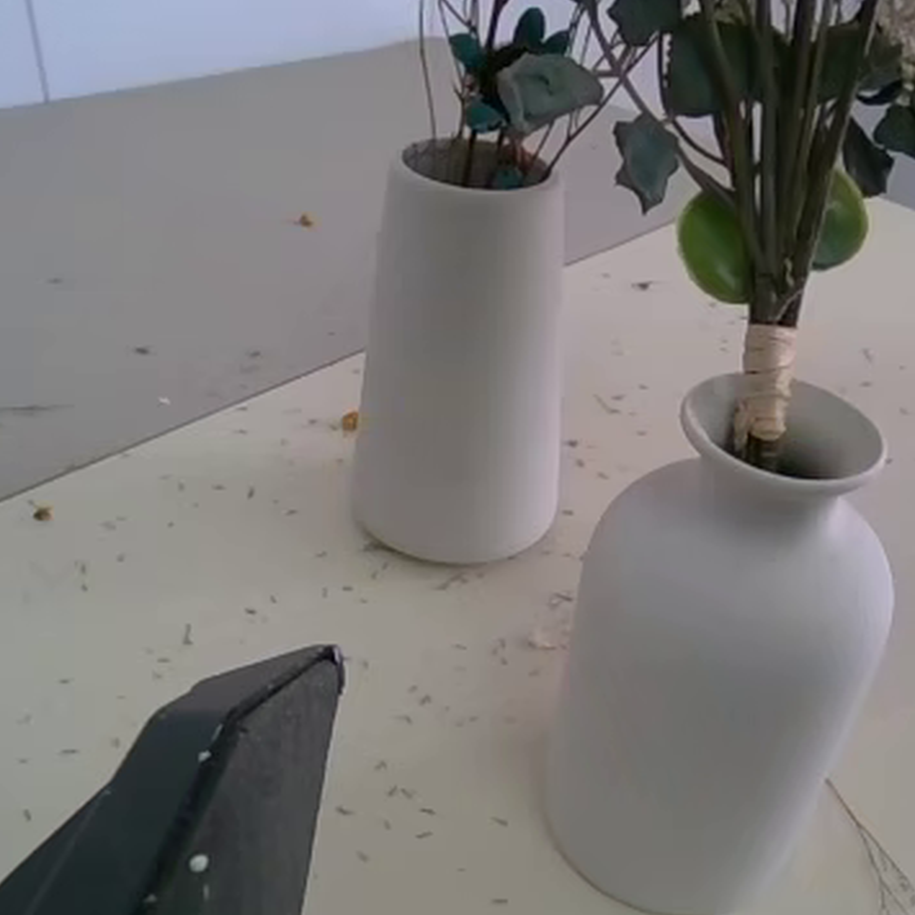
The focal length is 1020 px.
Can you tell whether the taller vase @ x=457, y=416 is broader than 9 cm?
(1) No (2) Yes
1
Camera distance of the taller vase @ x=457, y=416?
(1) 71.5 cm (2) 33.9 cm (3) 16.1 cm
2
